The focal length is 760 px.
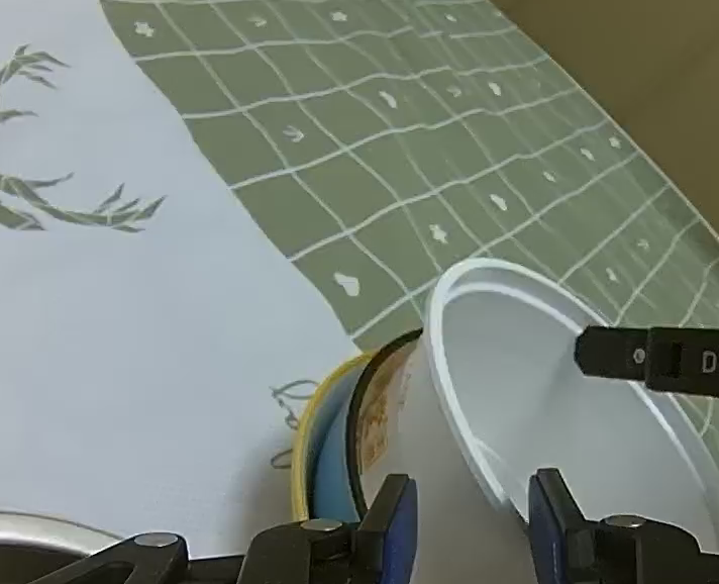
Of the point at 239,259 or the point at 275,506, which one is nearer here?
the point at 275,506

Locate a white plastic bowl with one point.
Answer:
(550, 409)

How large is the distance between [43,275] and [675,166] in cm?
62.4

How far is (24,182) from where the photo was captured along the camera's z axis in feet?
0.892

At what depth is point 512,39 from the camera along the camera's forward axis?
0.721 m

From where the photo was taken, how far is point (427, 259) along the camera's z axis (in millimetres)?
397

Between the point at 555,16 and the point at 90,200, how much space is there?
1.955 ft

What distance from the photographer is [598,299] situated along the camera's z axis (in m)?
0.484

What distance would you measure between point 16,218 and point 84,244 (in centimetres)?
2.8

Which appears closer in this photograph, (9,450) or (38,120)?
(9,450)

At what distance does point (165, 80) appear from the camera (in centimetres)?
35.8

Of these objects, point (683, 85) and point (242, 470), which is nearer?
point (242, 470)

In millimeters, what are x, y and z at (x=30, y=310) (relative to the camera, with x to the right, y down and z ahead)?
(-113, 6, 244)

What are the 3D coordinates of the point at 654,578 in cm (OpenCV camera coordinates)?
(3.5, 3.5, 8.2)

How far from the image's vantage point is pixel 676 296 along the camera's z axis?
0.568 meters

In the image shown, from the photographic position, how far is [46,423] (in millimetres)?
224

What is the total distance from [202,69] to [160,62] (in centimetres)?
2.6

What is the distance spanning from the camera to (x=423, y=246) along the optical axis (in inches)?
15.77
